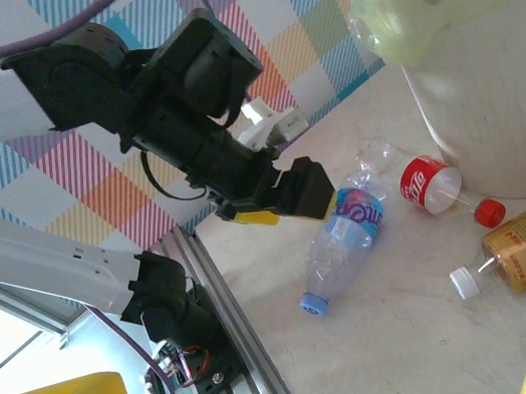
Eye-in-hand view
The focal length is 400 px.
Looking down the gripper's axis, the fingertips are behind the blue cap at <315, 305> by 31.8 cm.
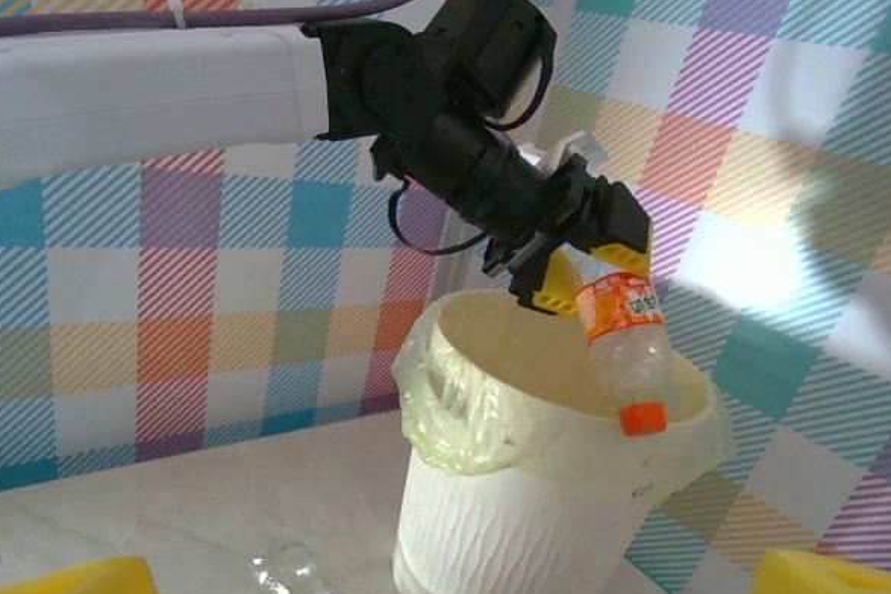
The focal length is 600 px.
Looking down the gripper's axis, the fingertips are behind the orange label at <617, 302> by 32.2 cm.
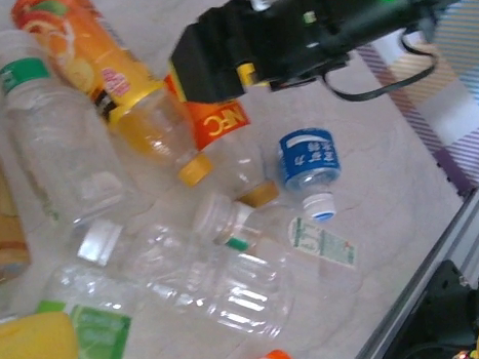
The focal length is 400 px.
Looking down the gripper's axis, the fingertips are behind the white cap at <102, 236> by 17.2 cm.
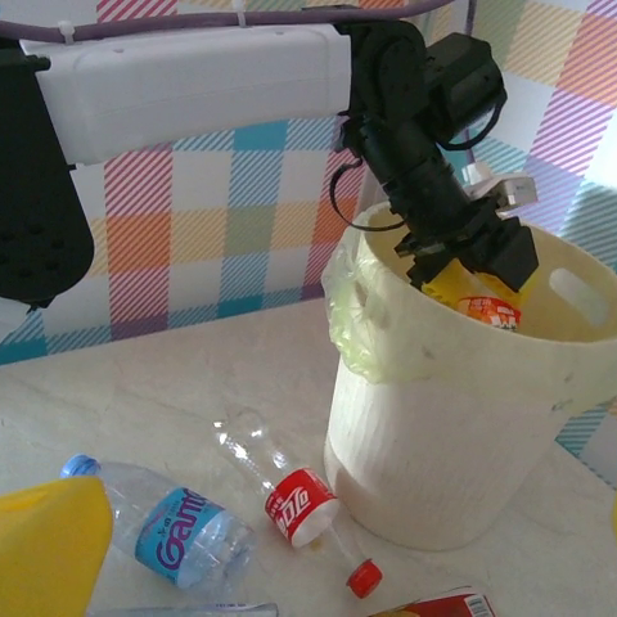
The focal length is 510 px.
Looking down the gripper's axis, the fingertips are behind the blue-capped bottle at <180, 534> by 22.6 cm.
